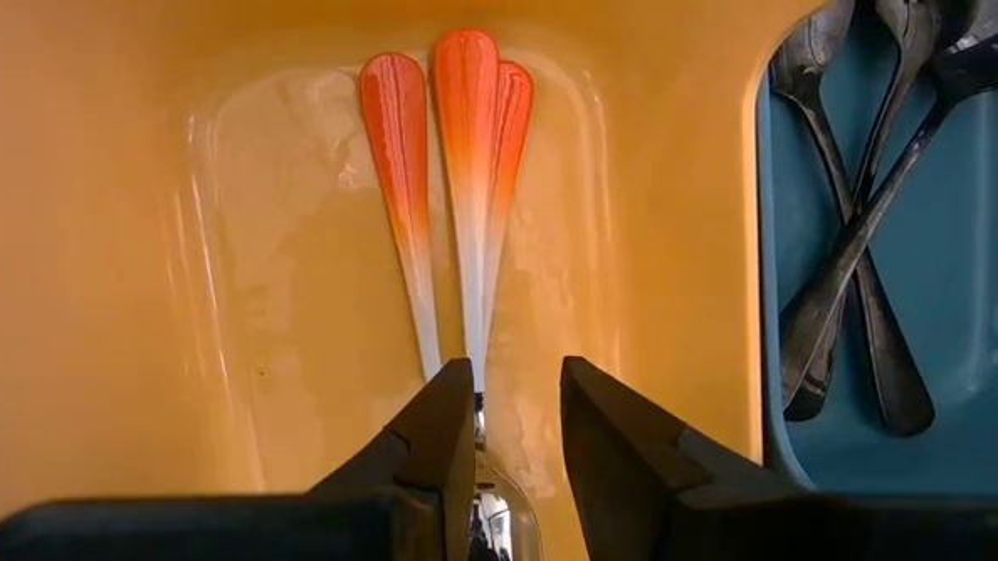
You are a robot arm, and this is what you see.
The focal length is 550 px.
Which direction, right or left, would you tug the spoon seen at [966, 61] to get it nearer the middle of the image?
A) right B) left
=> B) left
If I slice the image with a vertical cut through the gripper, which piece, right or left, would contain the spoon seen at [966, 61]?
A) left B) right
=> B) right
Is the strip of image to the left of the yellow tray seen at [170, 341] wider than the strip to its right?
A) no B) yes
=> A) no
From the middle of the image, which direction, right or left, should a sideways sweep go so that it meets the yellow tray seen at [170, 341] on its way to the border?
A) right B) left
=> B) left
